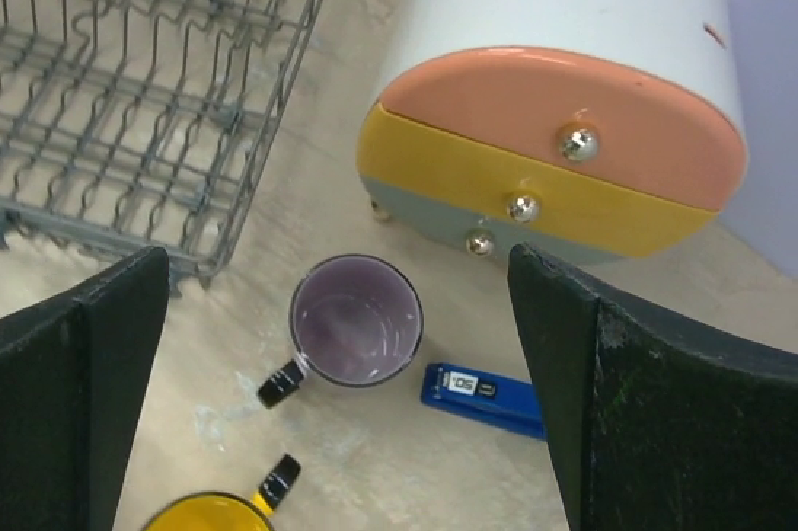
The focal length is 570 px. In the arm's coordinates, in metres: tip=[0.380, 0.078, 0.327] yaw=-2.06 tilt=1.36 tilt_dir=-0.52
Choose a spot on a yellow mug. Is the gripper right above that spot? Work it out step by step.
Yellow mug: at (204, 512)
Going straight down, the gripper lands at: (290, 386)
Gap right in the picture ≈ -0.046 m
Gap up in the picture ≈ -0.071 m
Picture right, in the arm's axes = (cos(yaw), sin(yaw)) = (cos(-2.06), sin(-2.06)) = (-0.470, -0.883)
Picture up, in the arm's axes = (-sin(yaw), cos(yaw)) = (0.883, -0.470)
Move = gap right · picture right + gap up · picture up = -0.046 · (-0.470, -0.883) + (-0.071) · (0.883, -0.470) = (-0.041, 0.074) m
New position = tip + move = (0.380, 0.078) + (-0.041, 0.074) = (0.339, 0.152) m
Length of the move = √((-0.041)² + 0.074²) = 0.085 m
Lined up (within 0.02 m)? 0.085 ≥ 0.02, so no
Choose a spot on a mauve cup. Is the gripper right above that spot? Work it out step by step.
Mauve cup: at (356, 310)
Going straight down, the gripper lands at: (290, 386)
Gap right in the picture ≈ 0.050 m
Gap up in the picture ≈ 0.063 m
Picture right, in the arm's axes = (cos(yaw), sin(yaw)) = (cos(-2.06), sin(-2.06)) = (-0.470, -0.883)
Picture up, in the arm's axes = (-sin(yaw), cos(yaw)) = (0.883, -0.470)
Move = gap right · picture right + gap up · picture up = 0.050 · (-0.470, -0.883) + 0.063 · (0.883, -0.470) = (0.032, -0.074) m
New position = tip + move = (0.380, 0.078) + (0.032, -0.074) = (0.412, 0.004) m
Length of the move = √(0.032² + (-0.074)²) = 0.081 m
Lined up (within 0.02 m)? 0.081 ≥ 0.02, so no
